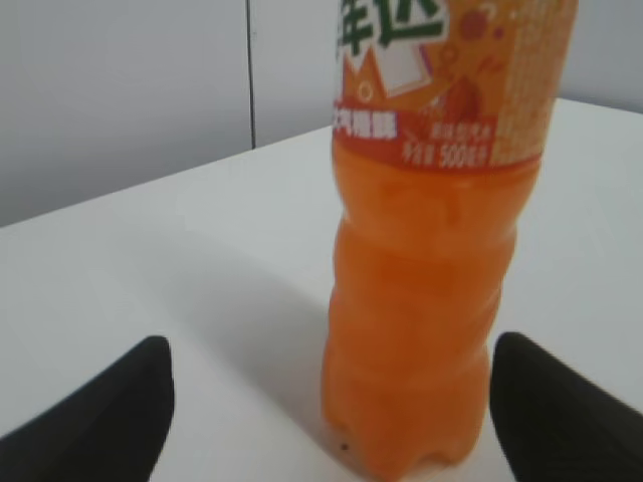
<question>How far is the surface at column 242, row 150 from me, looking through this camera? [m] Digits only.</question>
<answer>0.612</answer>
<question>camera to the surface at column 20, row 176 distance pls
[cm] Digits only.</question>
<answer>44.3</answer>
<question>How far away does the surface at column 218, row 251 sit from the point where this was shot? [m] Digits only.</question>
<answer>0.345</answer>
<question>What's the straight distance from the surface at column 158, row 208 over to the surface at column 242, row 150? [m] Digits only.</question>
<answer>0.241</answer>
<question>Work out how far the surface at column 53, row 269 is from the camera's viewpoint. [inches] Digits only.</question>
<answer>12.3</answer>
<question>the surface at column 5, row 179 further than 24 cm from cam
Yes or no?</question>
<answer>yes</answer>
